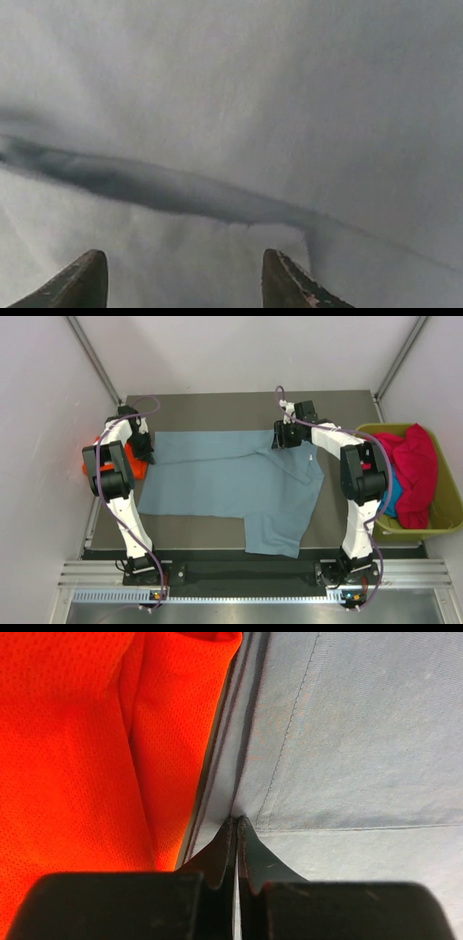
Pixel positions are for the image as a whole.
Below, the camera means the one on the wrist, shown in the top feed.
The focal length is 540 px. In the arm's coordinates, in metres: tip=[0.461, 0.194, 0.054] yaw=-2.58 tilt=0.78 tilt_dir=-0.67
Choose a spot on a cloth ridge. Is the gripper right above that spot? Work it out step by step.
Cloth ridge: at (184, 239)
Going straight down, the gripper lands at: (209, 239)
Gap right in the image ≈ -0.009 m
Gap up in the image ≈ -0.001 m
Image right, in the arm's axes = (cos(yaw), sin(yaw)) = (cos(-2.58), sin(-2.58)) = (-0.846, -0.533)
Image up, in the arm's axes = (-sin(yaw), cos(yaw)) = (0.533, -0.846)
Move = gap right × image right + gap up × image up = -0.009 × (-0.846, -0.533) + (-0.001) × (0.533, -0.846) = (0.007, 0.006) m
Target = tip + move = (0.461, 0.194) + (0.007, 0.006) = (0.468, 0.200) m
Length of the move = √(0.007² + 0.006²) = 0.009 m
Lined up (within 0.02 m)? 0.009 < 0.02, so yes
